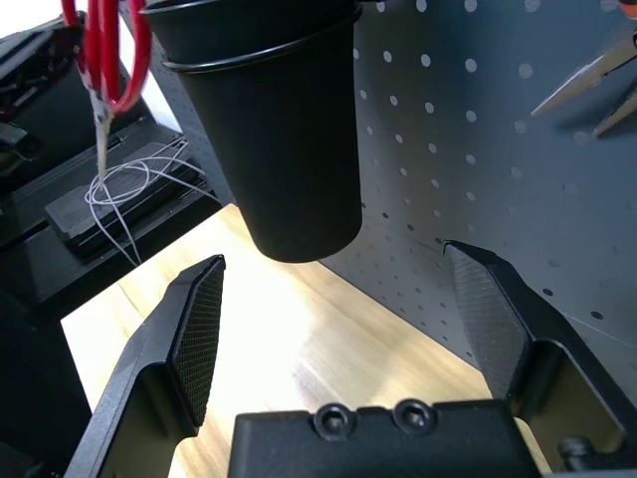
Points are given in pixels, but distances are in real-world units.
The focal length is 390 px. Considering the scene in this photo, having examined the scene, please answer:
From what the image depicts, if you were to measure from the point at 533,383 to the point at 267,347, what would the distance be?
0.32m

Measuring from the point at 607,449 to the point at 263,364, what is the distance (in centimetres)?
33.1

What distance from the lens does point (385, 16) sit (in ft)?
0.59

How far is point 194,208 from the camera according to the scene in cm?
76.4

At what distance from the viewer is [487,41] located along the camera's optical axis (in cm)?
15.2

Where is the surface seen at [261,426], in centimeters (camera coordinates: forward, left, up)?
(6.2, 0.8, -3.0)

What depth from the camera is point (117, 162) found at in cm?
98.0

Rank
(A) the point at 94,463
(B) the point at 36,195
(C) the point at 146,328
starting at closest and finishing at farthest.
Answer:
(A) the point at 94,463, (C) the point at 146,328, (B) the point at 36,195

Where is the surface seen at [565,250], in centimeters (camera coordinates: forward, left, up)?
(18.5, -12.0, -0.5)

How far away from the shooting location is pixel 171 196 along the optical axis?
2.573ft

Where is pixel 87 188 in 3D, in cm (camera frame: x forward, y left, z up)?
(83.6, 48.0, 10.8)

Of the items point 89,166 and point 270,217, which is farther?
point 89,166

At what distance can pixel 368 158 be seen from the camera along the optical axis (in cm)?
25.9

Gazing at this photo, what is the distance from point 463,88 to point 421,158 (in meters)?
0.05

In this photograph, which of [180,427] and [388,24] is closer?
[180,427]

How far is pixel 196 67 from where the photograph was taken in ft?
0.42

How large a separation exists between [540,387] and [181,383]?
0.08m

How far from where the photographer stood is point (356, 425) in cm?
6.2

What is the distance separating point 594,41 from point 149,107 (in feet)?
3.89

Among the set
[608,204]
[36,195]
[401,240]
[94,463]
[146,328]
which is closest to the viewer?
[94,463]

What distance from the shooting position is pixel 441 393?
12.59 inches

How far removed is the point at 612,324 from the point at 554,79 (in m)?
0.13

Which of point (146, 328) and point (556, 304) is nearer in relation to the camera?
point (146, 328)
